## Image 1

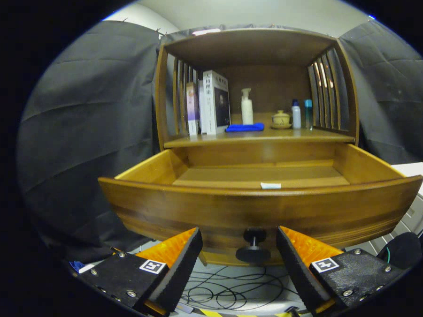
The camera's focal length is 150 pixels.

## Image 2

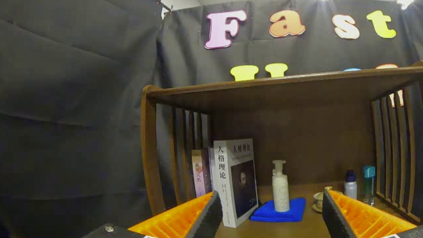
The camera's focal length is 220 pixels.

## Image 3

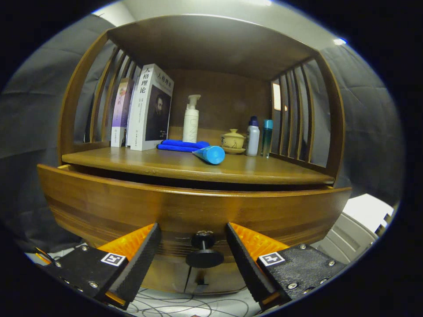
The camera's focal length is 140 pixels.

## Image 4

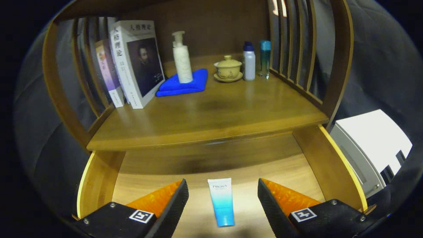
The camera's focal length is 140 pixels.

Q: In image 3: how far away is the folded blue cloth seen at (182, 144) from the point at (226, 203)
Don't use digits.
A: twenty-seven centimetres
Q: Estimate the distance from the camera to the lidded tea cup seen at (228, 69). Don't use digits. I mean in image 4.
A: thirty-seven centimetres
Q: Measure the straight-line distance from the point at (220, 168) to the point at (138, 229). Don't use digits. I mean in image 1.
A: thirty-two centimetres
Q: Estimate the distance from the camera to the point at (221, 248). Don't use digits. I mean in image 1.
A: eighteen centimetres
